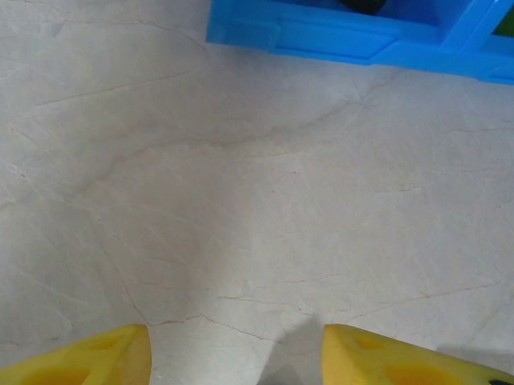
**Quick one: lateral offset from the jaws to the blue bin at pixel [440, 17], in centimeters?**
right: 12.6 centimeters

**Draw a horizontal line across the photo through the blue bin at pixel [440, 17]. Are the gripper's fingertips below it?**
yes

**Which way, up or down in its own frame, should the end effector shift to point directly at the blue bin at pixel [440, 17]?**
up

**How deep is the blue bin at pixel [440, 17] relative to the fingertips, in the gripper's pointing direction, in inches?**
7.3 inches

